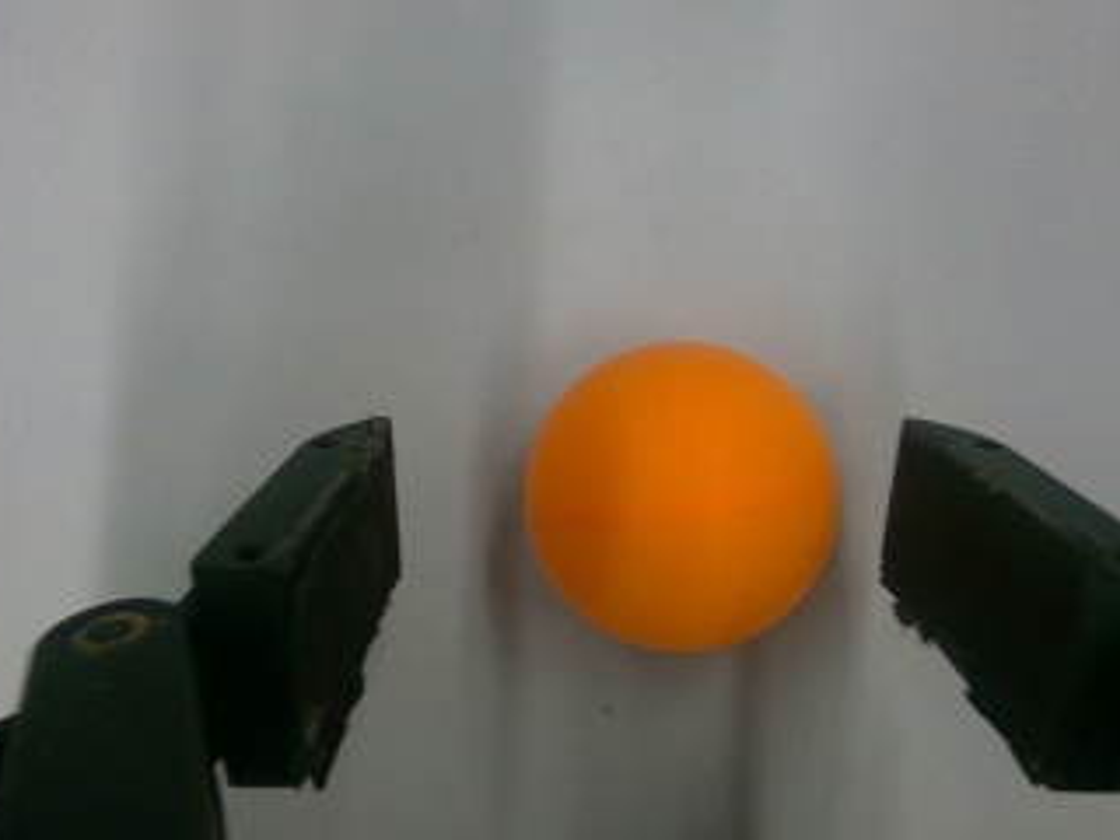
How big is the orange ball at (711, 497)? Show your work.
Actual size ≈ 3.8 cm
Endpoints: (526, 497), (834, 497)
Apparent size = 834 - 526 = 308 px
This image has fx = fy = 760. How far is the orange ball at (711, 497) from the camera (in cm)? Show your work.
Depth = focal length * actual size / apparent size = 760 * 3.8 / 308 = 9.4 cm
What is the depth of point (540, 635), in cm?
12.3
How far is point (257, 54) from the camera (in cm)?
13.5
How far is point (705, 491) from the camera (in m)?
0.087
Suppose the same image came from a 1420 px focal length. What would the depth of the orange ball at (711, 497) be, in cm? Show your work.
Depth = focal length * actual size / apparent size = 1420 * 3.8 / 308 = 17.5 cm
